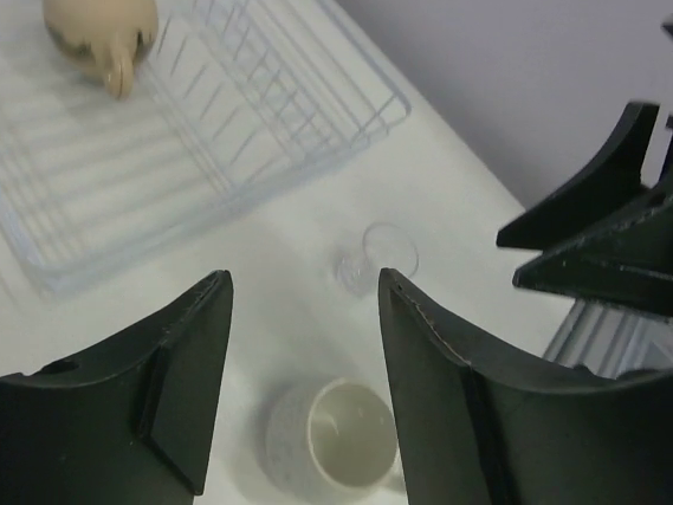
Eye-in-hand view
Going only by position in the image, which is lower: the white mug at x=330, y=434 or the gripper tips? The white mug at x=330, y=434.
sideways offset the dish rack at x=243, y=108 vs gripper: 7.4 cm to the left.
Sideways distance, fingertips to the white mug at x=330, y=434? 2.4 cm to the right.
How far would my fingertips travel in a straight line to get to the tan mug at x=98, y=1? Roughly 37.3 cm.
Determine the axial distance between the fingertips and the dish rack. Roughly 38.1 cm.
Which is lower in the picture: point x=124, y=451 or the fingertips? Point x=124, y=451.
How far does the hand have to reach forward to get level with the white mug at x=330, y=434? Roughly 3.0 cm.
